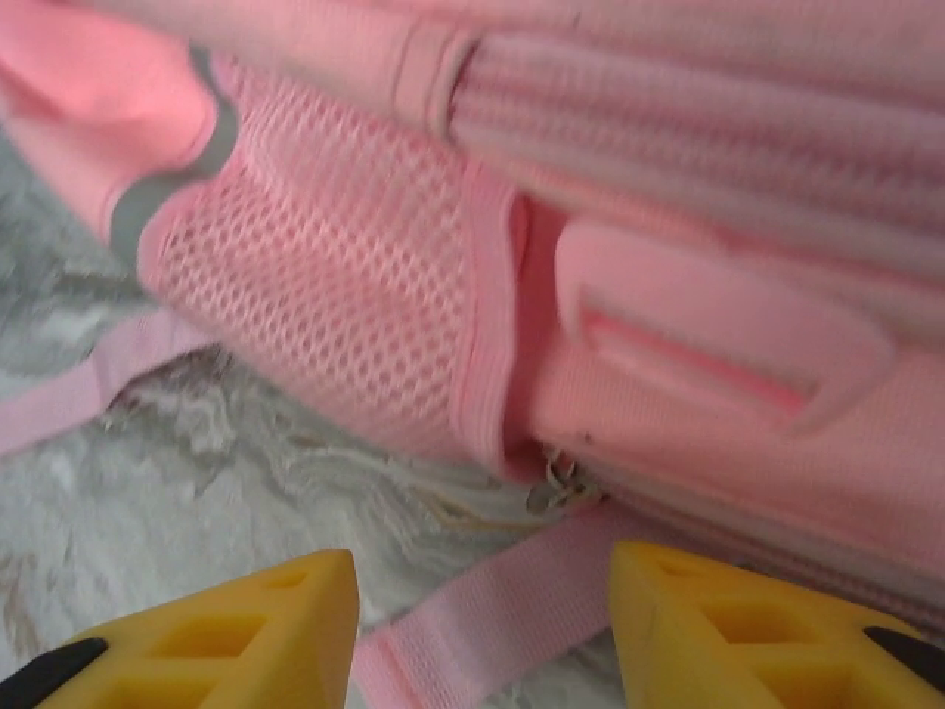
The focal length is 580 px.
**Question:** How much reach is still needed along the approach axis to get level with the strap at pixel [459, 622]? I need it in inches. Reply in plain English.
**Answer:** The forward distance from the fingertips along the tool axis to the strap at pixel [459, 622] is 1.2 in.

